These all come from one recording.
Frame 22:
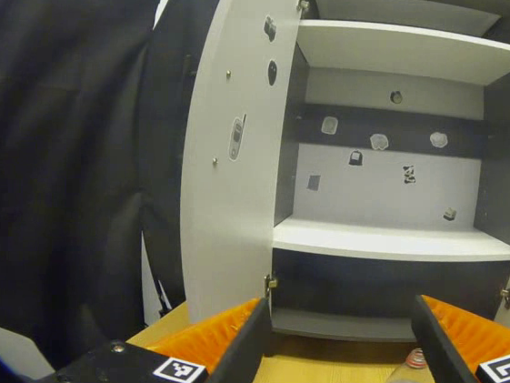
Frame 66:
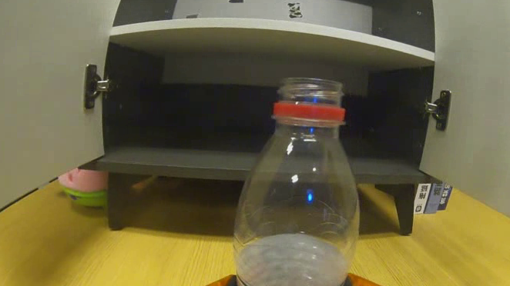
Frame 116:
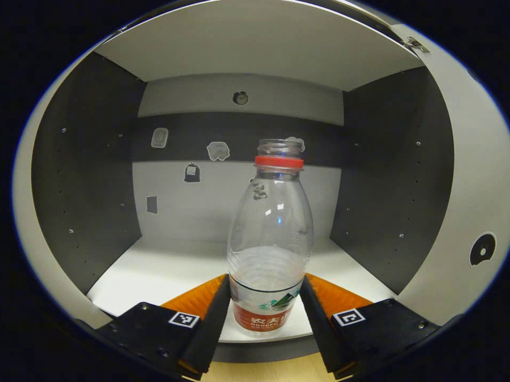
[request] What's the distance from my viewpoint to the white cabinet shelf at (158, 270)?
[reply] about 25.2 cm
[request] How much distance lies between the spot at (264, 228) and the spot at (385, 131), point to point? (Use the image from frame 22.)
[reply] about 46.7 cm
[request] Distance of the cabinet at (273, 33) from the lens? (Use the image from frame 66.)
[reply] about 29.0 cm
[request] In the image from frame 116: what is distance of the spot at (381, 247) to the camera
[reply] about 22.8 cm
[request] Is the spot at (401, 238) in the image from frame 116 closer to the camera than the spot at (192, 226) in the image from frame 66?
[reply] yes
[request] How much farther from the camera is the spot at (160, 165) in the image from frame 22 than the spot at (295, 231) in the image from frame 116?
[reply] 104.2 cm
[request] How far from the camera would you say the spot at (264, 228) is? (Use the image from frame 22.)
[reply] about 46.9 cm
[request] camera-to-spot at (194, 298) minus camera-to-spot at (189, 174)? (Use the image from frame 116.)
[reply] about -25.8 cm
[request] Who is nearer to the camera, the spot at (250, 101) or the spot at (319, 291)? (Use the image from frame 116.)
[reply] the spot at (319, 291)
